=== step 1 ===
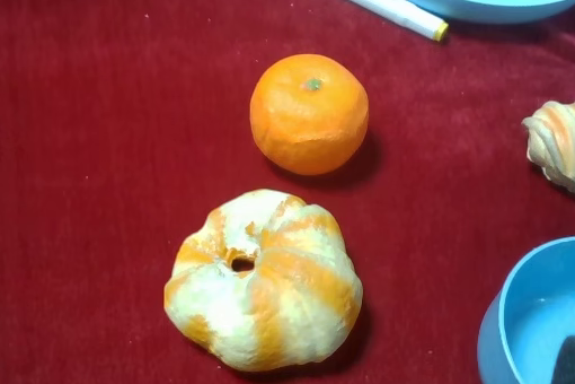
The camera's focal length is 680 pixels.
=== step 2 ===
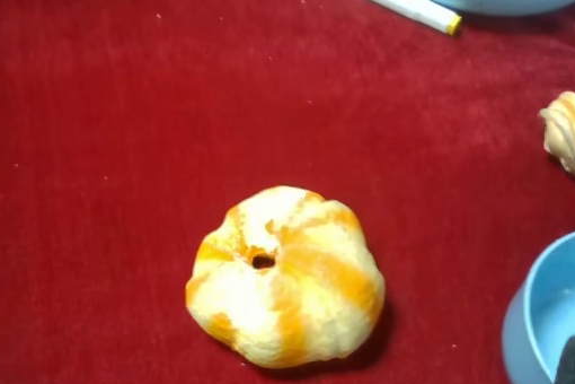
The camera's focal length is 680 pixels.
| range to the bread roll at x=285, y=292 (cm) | 35 |
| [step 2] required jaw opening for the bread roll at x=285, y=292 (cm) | 11 |
